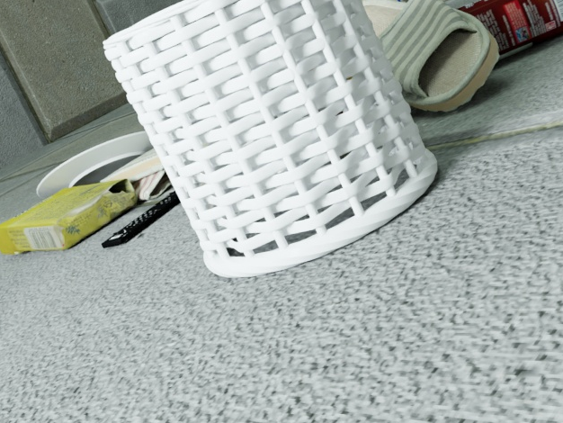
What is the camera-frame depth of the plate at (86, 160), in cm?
116.2
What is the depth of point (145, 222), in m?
0.89
